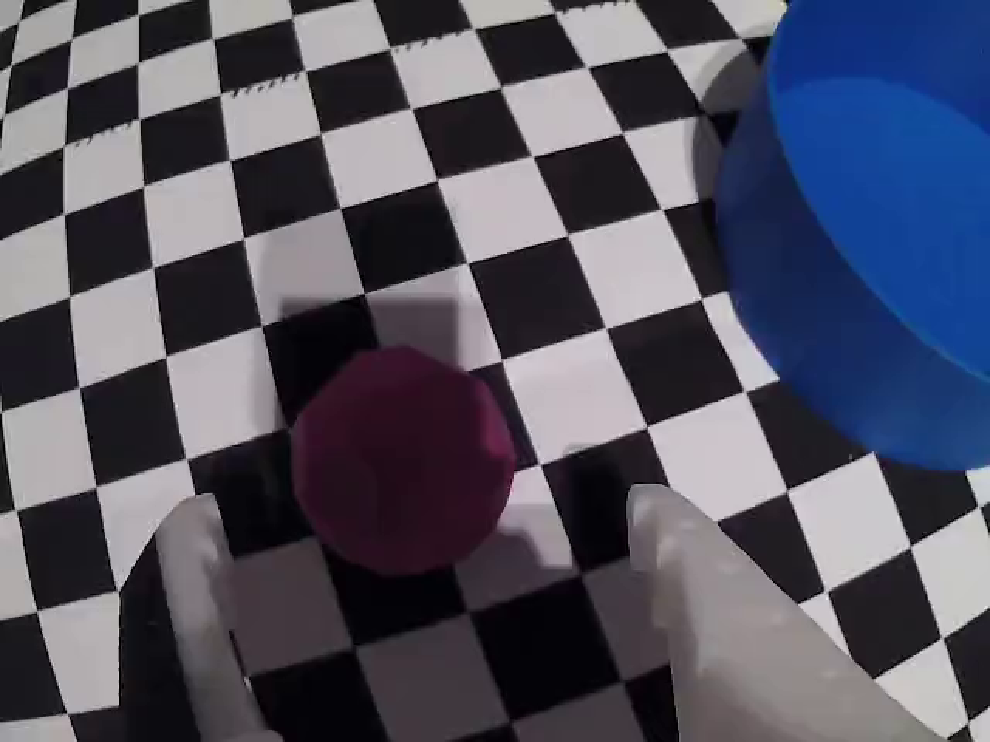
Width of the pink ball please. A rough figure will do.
32 millimetres

